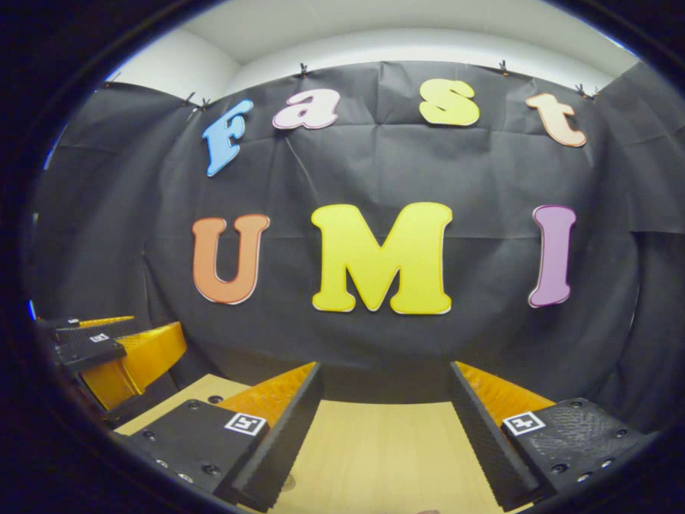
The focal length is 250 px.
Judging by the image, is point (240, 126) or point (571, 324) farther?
point (240, 126)

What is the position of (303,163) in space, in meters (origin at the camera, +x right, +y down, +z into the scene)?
(-0.126, -0.316, 0.668)

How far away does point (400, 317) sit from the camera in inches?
22.22

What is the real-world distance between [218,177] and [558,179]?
111.6 centimetres

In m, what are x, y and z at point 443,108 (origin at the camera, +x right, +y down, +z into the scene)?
(0.291, -0.544, 0.578)

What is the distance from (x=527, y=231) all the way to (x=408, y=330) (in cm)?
43.3

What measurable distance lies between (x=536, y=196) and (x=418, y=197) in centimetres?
34.4

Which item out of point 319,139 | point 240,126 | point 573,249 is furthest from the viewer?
point 240,126

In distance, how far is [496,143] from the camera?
1.739 ft

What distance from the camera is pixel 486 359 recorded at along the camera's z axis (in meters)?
0.511

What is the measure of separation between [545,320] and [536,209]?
0.358 metres

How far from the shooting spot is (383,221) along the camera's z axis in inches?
23.64

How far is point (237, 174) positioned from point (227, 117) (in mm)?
399

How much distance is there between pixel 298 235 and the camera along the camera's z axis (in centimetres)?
65.3

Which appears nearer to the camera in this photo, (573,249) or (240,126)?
(573,249)

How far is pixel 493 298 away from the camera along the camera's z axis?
50.5 centimetres

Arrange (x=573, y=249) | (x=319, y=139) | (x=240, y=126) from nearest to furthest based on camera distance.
(x=573, y=249) < (x=319, y=139) < (x=240, y=126)

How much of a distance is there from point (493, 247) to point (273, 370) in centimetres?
74.0

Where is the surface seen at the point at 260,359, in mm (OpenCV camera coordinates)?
(-264, 348, 648)

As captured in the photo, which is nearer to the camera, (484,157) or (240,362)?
(484,157)

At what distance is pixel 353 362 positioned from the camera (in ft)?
1.932

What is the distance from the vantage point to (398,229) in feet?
1.923

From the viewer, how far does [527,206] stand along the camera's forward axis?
19.48 inches
